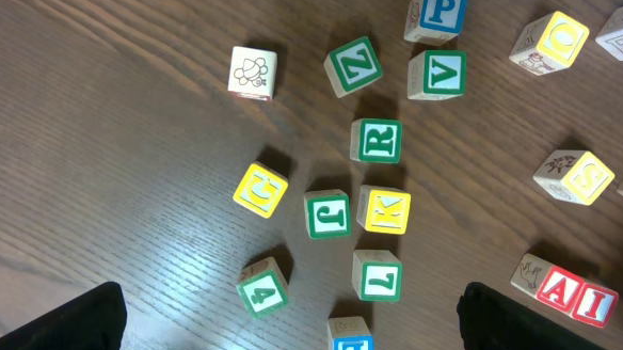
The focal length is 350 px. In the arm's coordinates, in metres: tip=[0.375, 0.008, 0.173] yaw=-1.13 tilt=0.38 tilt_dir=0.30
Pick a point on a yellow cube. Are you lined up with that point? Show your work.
Yellow cube: pixel (261, 187)
Spot straight below the gripper: (275, 211)
Offset right in the image: about -0.010 m
Offset up in the image: about 0.017 m
Image right, in the arm's axes = (cos(yaw), sin(yaw)) = (cos(-1.13), sin(-1.13)) = (0.427, -0.904)
Image up, in the arm's axes = (-sin(yaw), cos(yaw)) = (0.904, 0.427)
Move = offset right * image right + offset up * image up = -0.010 * (0.427, -0.904) + 0.017 * (0.904, 0.427) = (0.011, 0.016) m
Goal = tip + move = (0.375, 0.008) + (0.011, 0.016) = (0.386, 0.024) m
Distance to move = sqrt(0.011^2 + 0.016^2) = 0.019 m
Lined up (within 0.02 m)? 0.019 < 0.02, so yes
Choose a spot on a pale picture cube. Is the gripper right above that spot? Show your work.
Pale picture cube: pixel (255, 62)
Spot straight below the gripper: (275, 211)
Offset right in the image: about -0.015 m
Offset up in the image: about 0.102 m
Image right, in the arm's axes = (cos(yaw), sin(yaw)) = (cos(-1.13), sin(-1.13)) = (0.427, -0.904)
Image up, in the arm's axes = (-sin(yaw), cos(yaw)) = (0.904, 0.427)
Move = offset right * image right + offset up * image up = -0.015 * (0.427, -0.904) + 0.102 * (0.904, 0.427) = (0.086, 0.057) m
Goal = tip + move = (0.375, 0.008) + (0.086, 0.057) = (0.461, 0.065) m
Distance to move = sqrt(0.086^2 + 0.057^2) = 0.103 m
Lined up (within 0.02 m)? 0.103 >= 0.02, so no
